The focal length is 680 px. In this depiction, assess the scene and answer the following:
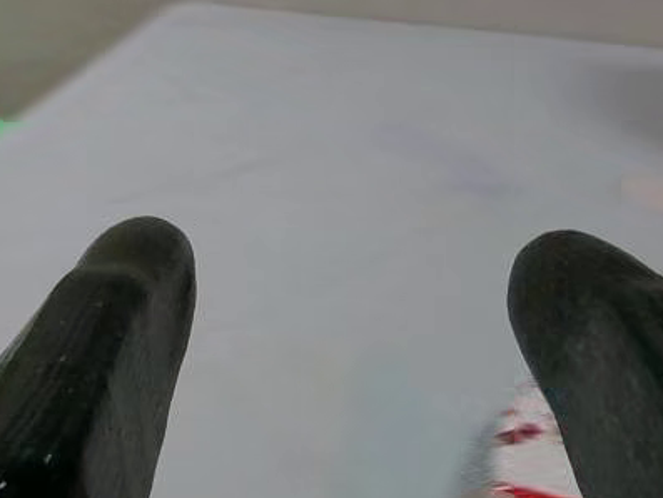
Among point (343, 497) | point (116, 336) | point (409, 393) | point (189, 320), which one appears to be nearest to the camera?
point (116, 336)

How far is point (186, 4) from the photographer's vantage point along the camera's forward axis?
2.692 ft

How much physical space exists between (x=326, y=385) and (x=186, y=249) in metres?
0.152

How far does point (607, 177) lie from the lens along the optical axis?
0.425 meters

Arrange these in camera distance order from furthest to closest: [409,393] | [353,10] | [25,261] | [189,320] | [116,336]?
1. [353,10]
2. [25,261]
3. [409,393]
4. [189,320]
5. [116,336]

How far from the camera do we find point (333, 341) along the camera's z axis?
0.264 meters

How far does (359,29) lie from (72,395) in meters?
0.795

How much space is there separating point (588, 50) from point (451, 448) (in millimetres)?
743

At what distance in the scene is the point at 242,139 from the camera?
1.402 feet

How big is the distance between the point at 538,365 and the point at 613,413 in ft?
0.067

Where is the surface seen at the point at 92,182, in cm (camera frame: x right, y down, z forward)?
(-12.8, -3.5, 35.7)

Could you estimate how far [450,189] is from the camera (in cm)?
39.0

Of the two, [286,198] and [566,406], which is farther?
[286,198]

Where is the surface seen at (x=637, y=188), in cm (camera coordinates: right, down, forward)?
(18.6, -3.8, 41.7)

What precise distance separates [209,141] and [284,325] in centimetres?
18.8

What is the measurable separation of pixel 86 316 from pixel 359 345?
0.659 ft

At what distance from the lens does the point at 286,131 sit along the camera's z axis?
445 mm

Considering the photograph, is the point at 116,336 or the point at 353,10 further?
the point at 353,10

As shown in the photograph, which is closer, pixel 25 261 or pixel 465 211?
pixel 25 261

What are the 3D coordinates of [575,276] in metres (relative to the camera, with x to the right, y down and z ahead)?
(0.033, 0.004, 0.092)

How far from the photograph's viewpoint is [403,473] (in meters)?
0.212

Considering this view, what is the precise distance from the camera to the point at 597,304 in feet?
0.274

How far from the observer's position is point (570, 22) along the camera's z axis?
86.0cm
